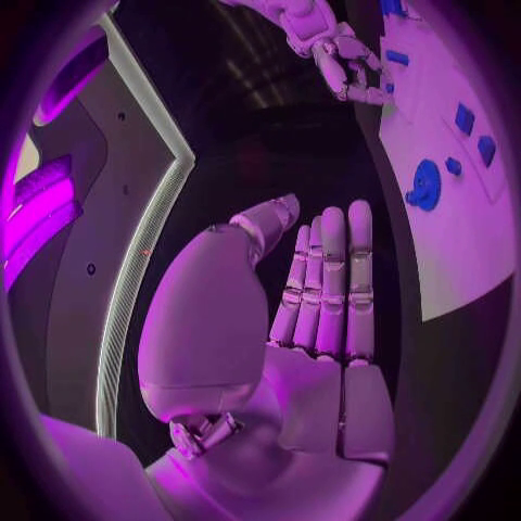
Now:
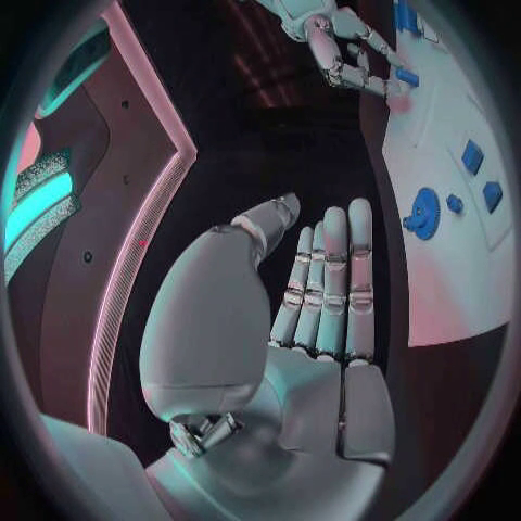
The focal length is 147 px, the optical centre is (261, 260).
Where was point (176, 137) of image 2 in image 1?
[174, 145]
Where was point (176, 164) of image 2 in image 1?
[175, 172]
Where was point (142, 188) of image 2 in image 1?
[142, 197]
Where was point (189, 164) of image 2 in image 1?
[188, 171]
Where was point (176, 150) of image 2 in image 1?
[174, 157]
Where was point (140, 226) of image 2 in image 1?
[142, 235]
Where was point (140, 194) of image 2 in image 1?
[141, 204]
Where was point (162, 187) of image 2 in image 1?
[162, 195]
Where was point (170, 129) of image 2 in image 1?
[168, 138]
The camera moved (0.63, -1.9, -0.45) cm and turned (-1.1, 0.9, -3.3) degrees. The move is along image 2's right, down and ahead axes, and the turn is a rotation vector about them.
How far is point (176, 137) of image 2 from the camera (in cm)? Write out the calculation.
Match in image 1: (174, 145)
Lens distortion: too large to triangulate
Estimated depth ≈ 134.1 cm
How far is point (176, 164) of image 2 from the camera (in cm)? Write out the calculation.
Match in image 1: (175, 172)
Lens distortion: too large to triangulate
Estimated depth ≈ 138.1 cm
